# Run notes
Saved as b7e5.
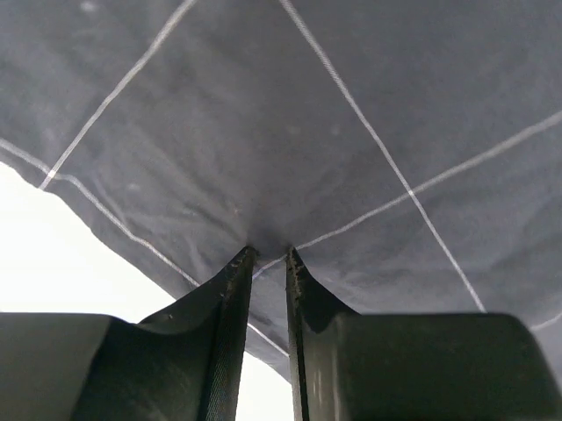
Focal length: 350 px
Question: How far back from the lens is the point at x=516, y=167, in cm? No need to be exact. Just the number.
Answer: 12

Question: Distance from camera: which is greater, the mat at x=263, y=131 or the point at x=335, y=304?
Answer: mat at x=263, y=131

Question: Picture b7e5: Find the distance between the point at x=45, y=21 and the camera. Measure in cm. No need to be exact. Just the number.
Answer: 10

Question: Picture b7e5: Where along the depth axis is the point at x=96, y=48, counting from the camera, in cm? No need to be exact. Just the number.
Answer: 11

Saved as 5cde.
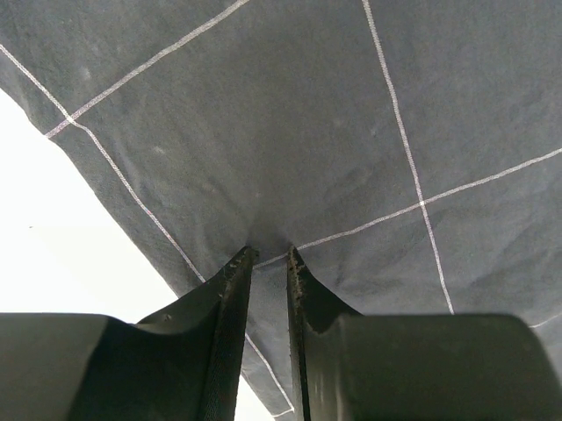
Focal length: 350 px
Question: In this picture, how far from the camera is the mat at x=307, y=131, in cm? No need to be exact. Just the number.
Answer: 12

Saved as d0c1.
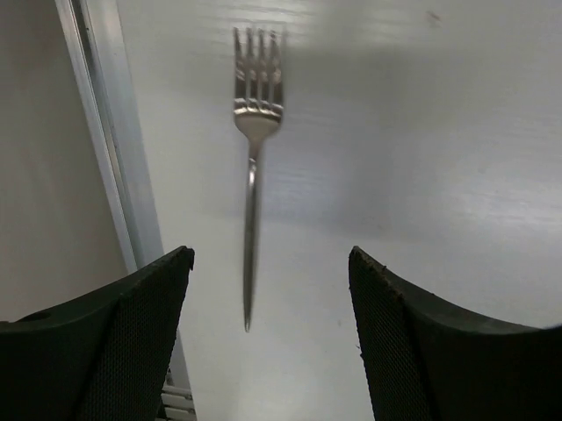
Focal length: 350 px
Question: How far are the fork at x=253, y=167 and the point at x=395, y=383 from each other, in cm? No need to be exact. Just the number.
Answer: 15

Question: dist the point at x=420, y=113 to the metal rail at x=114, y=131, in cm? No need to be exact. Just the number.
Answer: 18

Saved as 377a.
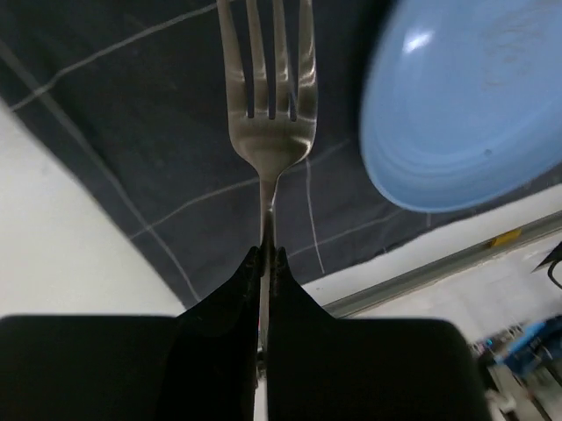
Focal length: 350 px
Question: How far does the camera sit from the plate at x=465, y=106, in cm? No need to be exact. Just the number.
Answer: 20

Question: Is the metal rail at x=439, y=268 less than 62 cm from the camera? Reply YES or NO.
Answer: YES

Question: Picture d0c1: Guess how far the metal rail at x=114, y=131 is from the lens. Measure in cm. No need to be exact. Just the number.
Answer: 22

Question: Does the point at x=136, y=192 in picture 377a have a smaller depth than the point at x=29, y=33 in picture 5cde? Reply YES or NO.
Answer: NO

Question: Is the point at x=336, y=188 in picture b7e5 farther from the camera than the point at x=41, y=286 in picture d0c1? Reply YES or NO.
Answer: NO

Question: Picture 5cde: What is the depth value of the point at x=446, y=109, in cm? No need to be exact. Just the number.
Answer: 12

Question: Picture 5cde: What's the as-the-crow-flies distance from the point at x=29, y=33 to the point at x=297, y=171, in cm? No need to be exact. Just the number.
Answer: 9

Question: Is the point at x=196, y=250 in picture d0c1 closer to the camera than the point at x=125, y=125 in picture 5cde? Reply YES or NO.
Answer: NO

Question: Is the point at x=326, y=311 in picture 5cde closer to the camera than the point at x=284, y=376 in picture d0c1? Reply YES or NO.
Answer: YES

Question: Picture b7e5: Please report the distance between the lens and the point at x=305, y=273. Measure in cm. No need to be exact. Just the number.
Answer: 11

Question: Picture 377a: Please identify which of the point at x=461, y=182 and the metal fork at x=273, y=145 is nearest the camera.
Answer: metal fork at x=273, y=145

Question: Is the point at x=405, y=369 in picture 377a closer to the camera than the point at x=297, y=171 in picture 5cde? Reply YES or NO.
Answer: YES

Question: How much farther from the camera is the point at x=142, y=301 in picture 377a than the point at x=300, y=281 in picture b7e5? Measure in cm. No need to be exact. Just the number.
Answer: 16

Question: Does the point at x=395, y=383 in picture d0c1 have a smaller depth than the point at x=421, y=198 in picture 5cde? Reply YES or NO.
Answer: YES

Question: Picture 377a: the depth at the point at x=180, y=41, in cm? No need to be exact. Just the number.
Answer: 13

